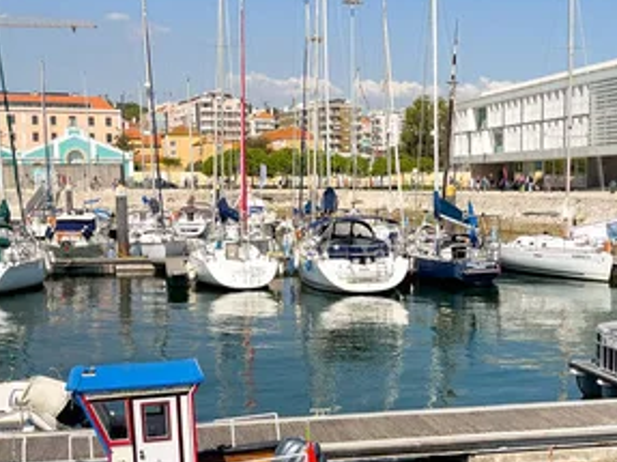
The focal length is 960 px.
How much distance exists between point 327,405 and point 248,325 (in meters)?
13.2

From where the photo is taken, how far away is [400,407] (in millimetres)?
22607

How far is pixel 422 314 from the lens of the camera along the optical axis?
1505 inches

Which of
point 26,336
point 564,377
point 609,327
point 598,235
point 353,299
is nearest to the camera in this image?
point 609,327

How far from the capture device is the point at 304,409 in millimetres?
22436

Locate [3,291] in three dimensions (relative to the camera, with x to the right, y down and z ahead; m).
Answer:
(-13.77, 2.76, 44.24)

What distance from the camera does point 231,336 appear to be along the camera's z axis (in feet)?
109

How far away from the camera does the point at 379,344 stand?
31.5 m

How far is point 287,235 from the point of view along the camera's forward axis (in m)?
55.4

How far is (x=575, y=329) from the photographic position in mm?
33498

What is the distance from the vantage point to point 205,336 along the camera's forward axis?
3326 cm

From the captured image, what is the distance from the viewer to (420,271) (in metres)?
47.3

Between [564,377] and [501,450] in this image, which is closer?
[501,450]

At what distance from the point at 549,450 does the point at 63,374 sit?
15339mm

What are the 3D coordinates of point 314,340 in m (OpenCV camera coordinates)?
(0.23, 3.72, 32.39)

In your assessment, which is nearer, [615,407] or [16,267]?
[615,407]

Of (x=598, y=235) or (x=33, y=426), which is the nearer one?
(x=33, y=426)

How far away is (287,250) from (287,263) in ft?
3.46

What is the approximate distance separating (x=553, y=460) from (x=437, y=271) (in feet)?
96.4

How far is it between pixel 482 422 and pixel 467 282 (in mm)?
27593

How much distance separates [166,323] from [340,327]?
6.70 metres

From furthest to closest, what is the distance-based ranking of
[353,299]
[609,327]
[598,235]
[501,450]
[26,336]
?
[598,235]
[353,299]
[26,336]
[609,327]
[501,450]

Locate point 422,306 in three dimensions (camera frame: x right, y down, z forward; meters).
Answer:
(4.86, 3.21, 40.67)
